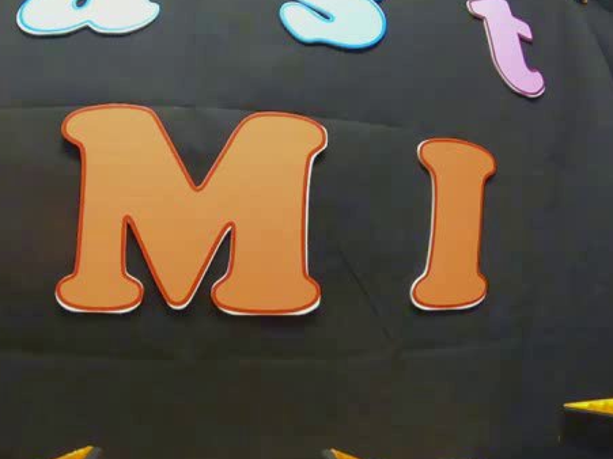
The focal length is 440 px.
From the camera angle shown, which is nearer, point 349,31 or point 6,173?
point 6,173

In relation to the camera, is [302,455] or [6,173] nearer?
[6,173]

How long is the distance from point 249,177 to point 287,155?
0.066 meters

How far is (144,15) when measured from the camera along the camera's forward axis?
559 mm

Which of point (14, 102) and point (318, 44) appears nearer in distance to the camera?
point (14, 102)

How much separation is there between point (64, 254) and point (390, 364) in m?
0.524

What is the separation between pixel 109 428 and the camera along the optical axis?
0.522 metres

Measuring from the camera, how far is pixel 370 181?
0.644 metres

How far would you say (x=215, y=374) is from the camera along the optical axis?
57.1 centimetres

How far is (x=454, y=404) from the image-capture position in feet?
2.285

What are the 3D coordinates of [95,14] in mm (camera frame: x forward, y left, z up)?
(535, 296, 388)

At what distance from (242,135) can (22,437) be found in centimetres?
61.5

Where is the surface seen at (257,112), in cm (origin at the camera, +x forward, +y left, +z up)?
(59.6, 6.3, 19.0)

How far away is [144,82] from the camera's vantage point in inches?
21.50

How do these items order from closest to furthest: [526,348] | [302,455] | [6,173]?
[6,173]
[302,455]
[526,348]

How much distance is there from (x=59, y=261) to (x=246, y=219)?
0.854ft

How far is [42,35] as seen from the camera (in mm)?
506

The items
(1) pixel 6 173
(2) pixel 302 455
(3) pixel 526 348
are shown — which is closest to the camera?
(1) pixel 6 173

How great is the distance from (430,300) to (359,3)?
588 mm

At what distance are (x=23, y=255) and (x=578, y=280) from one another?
996 mm

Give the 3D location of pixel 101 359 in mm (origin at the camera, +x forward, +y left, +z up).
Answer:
(522, 277, -201)

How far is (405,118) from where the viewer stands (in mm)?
680

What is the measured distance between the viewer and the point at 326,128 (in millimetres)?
626
